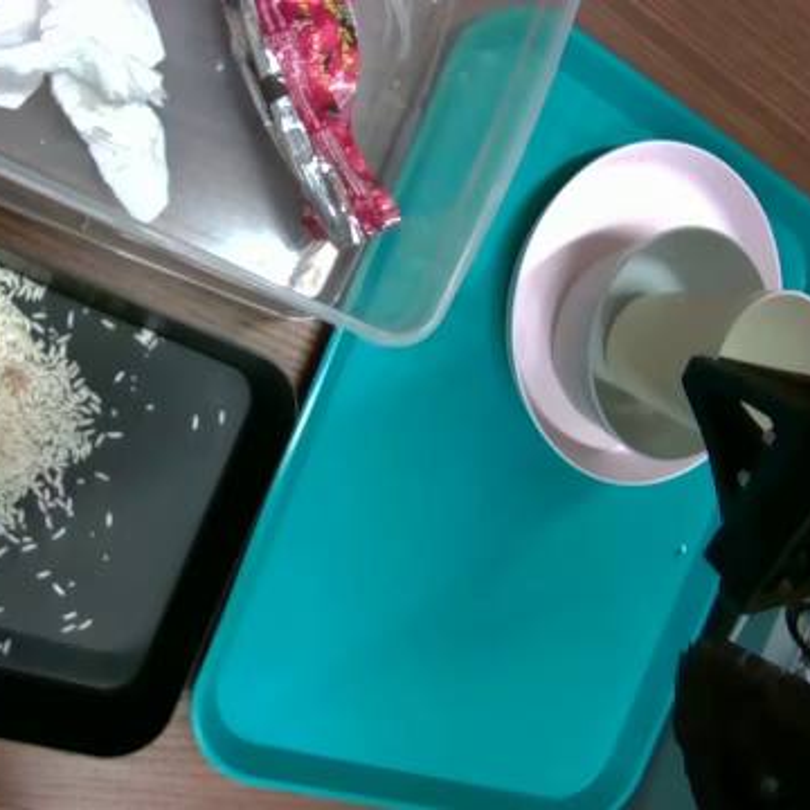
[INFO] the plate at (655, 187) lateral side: right
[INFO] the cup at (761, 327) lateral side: right
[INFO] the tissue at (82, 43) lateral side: left
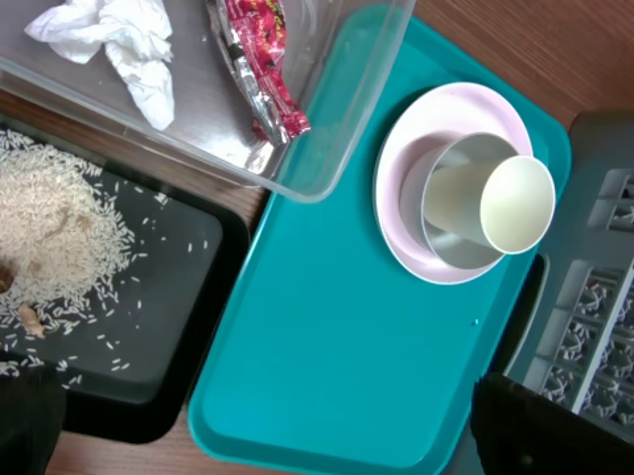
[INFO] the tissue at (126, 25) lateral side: left
